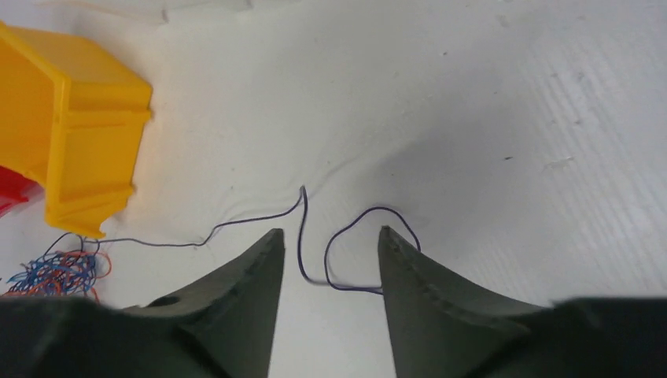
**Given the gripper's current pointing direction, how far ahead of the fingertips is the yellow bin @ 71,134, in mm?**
Approx. 122mm.

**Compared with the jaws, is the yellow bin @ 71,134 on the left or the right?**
I'd say left.

